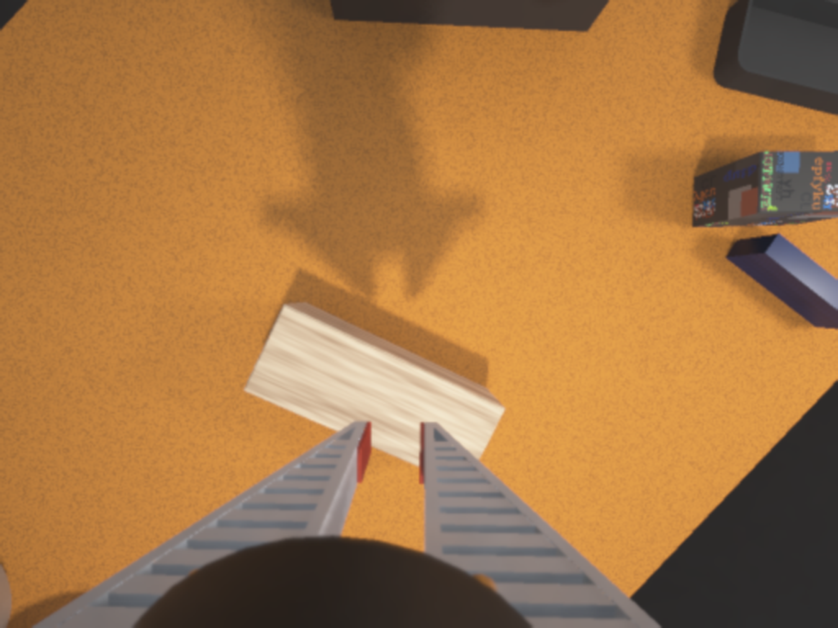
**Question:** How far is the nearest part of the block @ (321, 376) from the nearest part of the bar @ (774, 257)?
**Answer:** 20.0 centimetres

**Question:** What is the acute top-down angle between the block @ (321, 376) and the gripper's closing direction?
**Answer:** 26°

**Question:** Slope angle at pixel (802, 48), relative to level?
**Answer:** 0°

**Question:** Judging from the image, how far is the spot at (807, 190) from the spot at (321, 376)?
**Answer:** 30.4 centimetres

